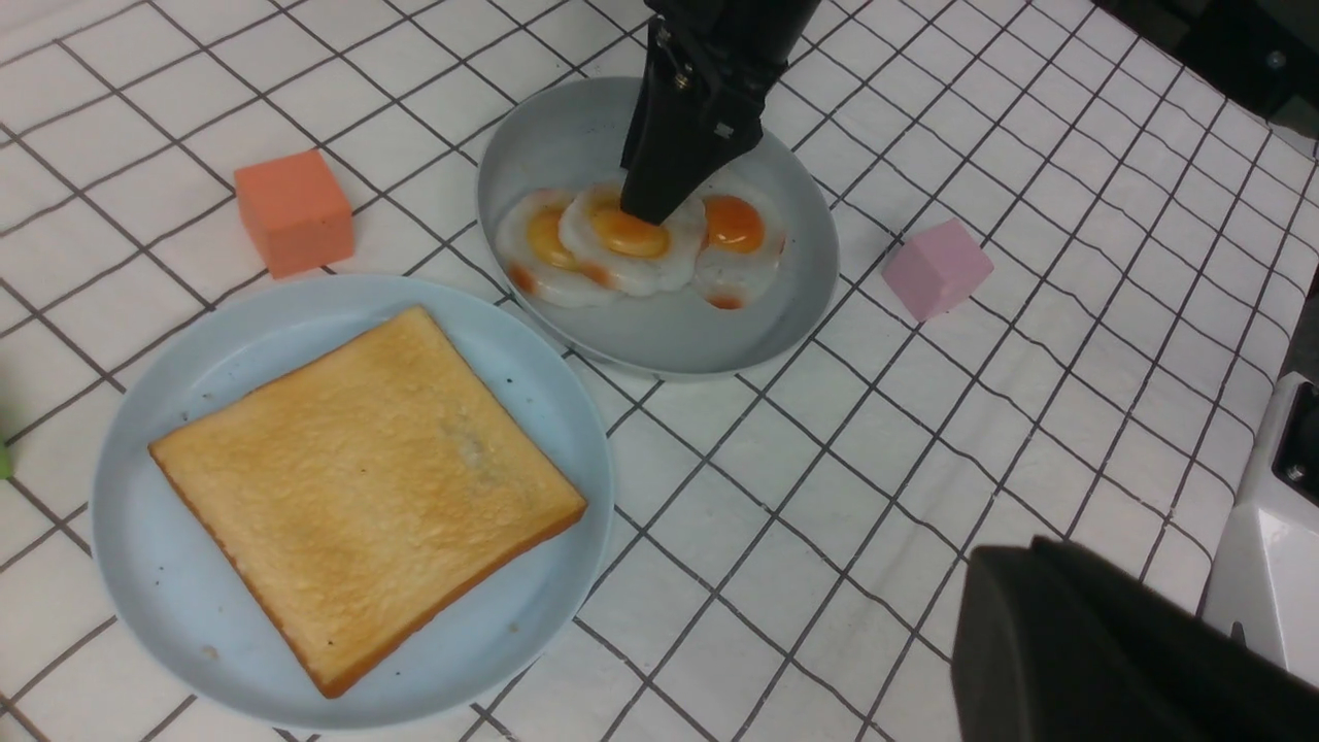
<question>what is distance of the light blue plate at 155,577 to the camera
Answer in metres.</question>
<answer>0.337 m</answer>
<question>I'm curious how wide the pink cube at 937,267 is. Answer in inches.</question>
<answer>1.9 in</answer>
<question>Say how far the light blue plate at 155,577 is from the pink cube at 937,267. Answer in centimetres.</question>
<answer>38.0 cm</answer>
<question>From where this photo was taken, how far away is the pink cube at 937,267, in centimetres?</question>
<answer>48.4 cm</answer>
